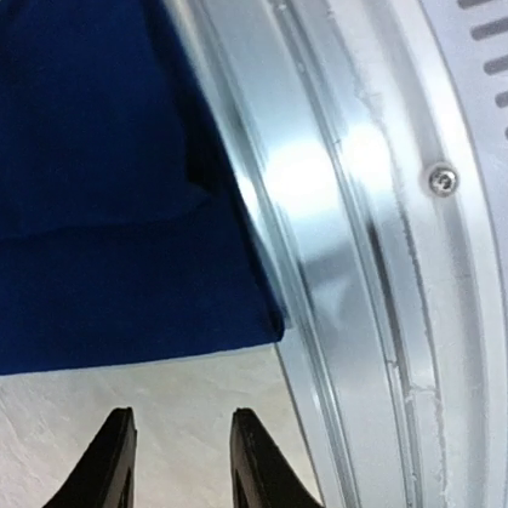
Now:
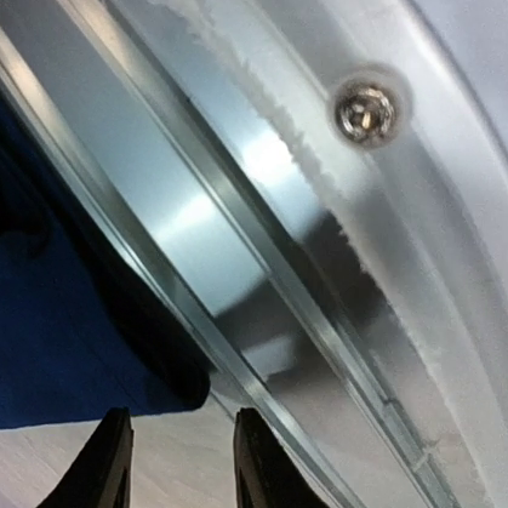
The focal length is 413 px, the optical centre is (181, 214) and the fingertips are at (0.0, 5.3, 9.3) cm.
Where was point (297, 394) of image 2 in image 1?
[337, 333]
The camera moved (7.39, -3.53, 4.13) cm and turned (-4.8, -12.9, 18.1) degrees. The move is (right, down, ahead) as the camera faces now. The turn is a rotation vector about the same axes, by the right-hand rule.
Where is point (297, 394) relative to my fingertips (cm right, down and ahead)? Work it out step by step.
In image 1: (337, 333)
Lens distortion: too large to triangulate
Depth by eye ~ 9.1 cm
Right of the camera ~ 2.8 cm
Down from the camera ~ 4.4 cm
Offset = (right, down, depth) - fingertips = (2.8, 4.4, 9.1) - (0.0, 5.3, 9.3) = (2.8, -0.9, -0.2) cm
Between the fingers? maybe
